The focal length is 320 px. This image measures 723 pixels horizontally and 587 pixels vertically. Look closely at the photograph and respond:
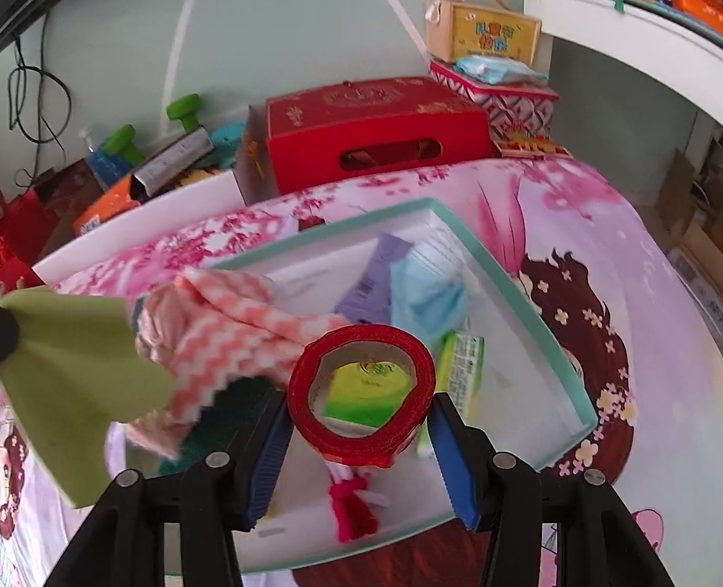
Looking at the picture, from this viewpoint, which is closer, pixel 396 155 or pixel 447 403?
pixel 447 403

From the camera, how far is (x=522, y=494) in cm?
5.8

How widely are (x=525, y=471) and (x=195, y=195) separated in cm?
41.2

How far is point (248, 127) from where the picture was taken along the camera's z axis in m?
0.511

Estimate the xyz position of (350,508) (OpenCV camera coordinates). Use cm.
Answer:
(-0.6, 11.0, 13.8)

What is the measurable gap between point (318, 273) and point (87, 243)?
0.368 m

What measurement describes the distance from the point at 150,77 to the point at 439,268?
673 mm

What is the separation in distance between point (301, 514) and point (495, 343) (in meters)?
0.172

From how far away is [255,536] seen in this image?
0.473ft

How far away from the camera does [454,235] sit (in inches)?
10.48

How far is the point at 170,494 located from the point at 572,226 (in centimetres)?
36.9

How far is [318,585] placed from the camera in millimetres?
125

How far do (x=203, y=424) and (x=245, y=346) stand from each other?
5.6 centimetres

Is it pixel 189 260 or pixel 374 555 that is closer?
pixel 374 555

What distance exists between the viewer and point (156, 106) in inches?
18.55

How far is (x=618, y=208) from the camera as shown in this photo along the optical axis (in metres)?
0.293

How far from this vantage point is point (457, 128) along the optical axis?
0.416 m

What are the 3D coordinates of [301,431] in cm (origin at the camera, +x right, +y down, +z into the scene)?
(-2.0, 4.6, 10.0)

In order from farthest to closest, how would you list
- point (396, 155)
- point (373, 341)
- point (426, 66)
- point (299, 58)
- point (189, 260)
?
1. point (426, 66)
2. point (299, 58)
3. point (396, 155)
4. point (189, 260)
5. point (373, 341)

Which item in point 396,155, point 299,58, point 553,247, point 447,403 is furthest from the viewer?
point 299,58

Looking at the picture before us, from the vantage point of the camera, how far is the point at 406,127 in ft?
1.335

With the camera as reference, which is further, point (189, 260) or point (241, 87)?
point (241, 87)

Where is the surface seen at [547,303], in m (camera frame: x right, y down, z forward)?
(0.150, 0.006, 0.228)
